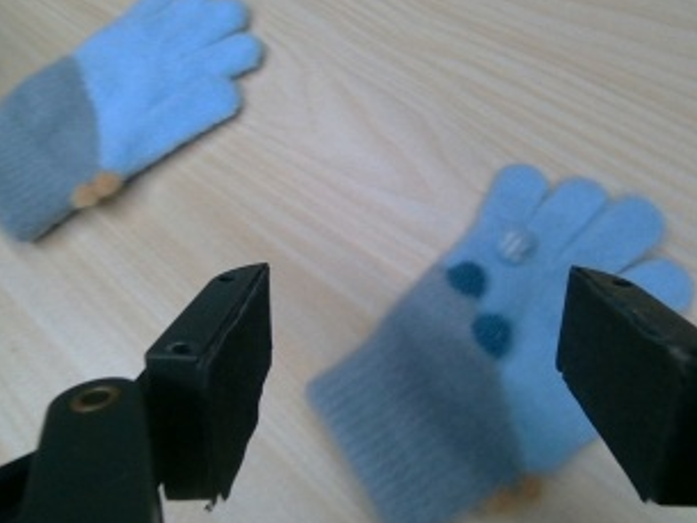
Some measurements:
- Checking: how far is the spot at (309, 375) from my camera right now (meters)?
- Around 0.171 m.
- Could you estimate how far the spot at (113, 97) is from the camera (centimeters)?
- Around 21.1 cm.
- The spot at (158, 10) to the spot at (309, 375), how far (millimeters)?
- Around 184 mm.
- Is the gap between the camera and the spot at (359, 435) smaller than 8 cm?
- No.
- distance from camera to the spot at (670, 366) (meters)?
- Around 0.067 m.
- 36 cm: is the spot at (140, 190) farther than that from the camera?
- No.
